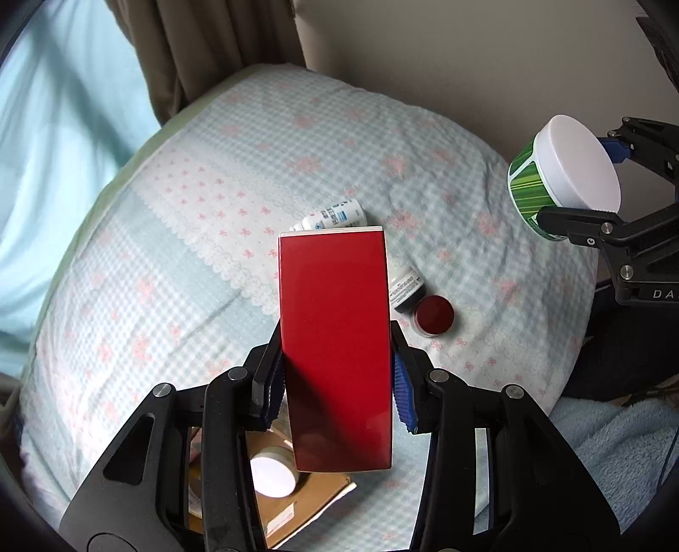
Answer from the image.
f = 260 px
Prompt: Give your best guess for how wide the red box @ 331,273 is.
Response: 1.6 inches or so.

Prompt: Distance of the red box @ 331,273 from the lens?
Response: The depth is 3.8 inches.

